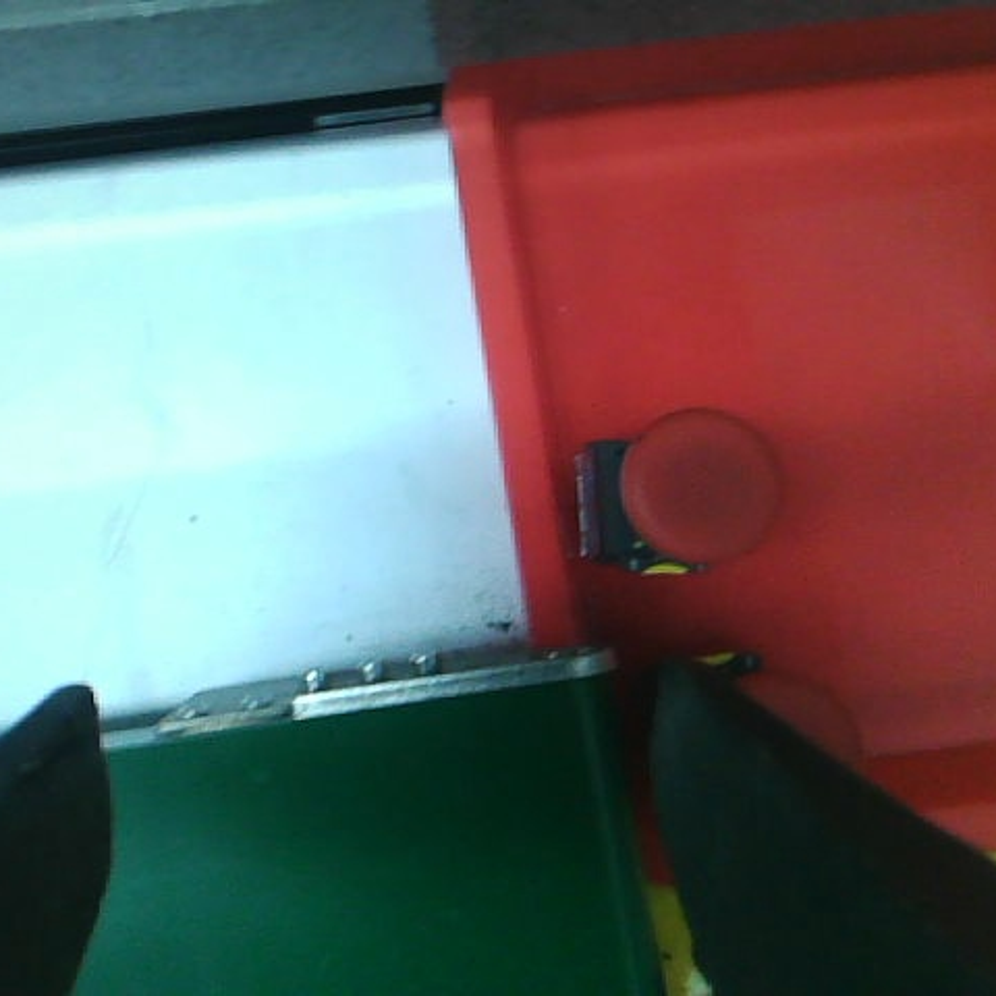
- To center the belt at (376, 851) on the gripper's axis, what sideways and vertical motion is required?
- To center the belt at (376, 851) on the tool axis, the gripper moves 0.2cm left and 9.5cm down.
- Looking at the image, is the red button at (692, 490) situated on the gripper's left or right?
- Aligning the TCP with the red button at (692, 490) requires a shift to the right.
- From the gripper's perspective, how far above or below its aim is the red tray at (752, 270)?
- The up/down offset of the red tray at (752, 270) from the tool axis, in the gripper's frame, is 1.7cm up.
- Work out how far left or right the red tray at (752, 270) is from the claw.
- The off-center distance of the red tray at (752, 270) from the gripper centerline is 11.6cm right.
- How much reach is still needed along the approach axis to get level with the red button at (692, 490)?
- The gripper's remaining advance to be level with the red button at (692, 490) is 12.7cm.
